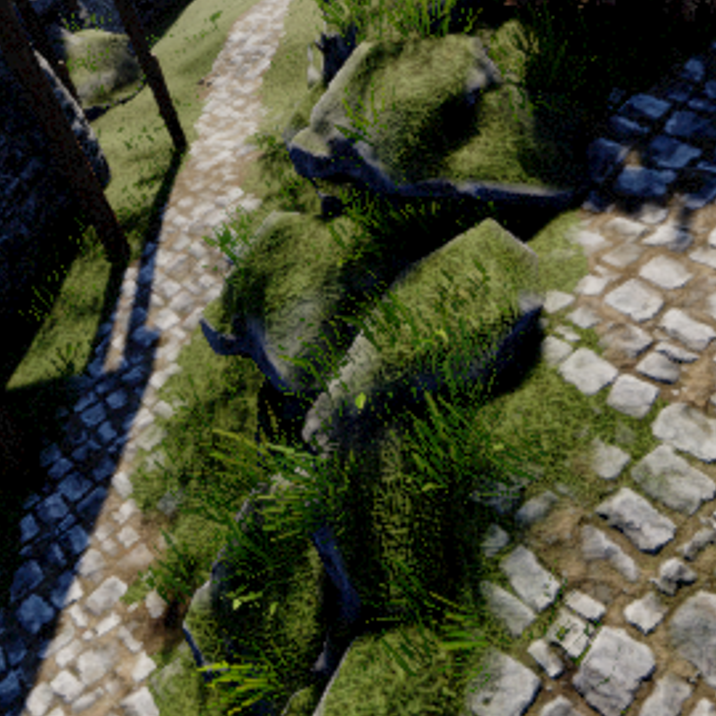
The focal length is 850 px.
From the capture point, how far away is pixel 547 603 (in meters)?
4.68

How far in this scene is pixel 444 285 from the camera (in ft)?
20.9

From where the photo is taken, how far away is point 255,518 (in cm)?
647

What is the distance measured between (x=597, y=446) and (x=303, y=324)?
9.93 ft

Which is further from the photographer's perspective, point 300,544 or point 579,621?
point 300,544

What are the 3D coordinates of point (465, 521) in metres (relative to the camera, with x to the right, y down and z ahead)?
(0.62, 0.94, 5.08)

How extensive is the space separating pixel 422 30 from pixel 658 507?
5.60 metres

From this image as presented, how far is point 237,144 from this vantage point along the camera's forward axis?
13801 mm

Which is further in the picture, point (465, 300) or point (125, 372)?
point (125, 372)

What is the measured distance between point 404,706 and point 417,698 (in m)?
0.08

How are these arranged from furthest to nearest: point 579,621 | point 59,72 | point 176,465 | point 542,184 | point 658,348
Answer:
point 59,72 → point 176,465 → point 542,184 → point 658,348 → point 579,621

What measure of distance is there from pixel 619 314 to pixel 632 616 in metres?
2.02

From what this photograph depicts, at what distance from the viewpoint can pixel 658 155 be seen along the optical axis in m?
6.73

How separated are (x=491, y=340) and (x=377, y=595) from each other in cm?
178

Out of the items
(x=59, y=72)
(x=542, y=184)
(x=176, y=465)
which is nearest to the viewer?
(x=542, y=184)

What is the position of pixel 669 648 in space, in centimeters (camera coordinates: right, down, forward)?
(154, 143, 441)

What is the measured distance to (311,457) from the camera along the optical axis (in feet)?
18.6

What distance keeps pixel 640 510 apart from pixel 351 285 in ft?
10.9

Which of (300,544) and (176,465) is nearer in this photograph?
(300,544)

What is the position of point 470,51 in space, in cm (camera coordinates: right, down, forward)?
(103, -286, 776)

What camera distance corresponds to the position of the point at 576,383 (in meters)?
5.44

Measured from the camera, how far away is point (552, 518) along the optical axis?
4.93 metres

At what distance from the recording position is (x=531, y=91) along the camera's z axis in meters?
7.47
